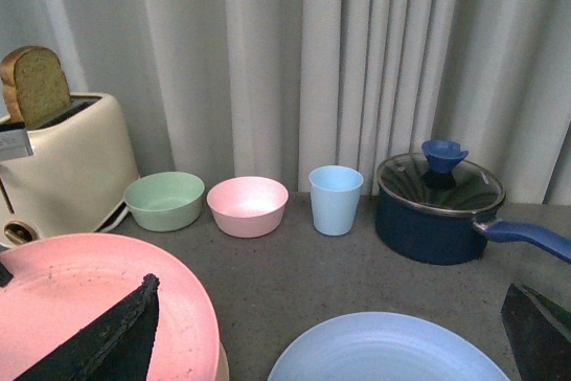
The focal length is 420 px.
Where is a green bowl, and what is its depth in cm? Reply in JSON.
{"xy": [163, 201], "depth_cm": 65.7}
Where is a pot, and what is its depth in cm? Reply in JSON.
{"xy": [440, 201], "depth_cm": 52.0}
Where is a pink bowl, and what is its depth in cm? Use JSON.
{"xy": [247, 204], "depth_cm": 64.6}
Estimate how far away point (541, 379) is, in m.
0.087
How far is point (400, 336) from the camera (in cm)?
42.2
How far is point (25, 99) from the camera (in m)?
0.524
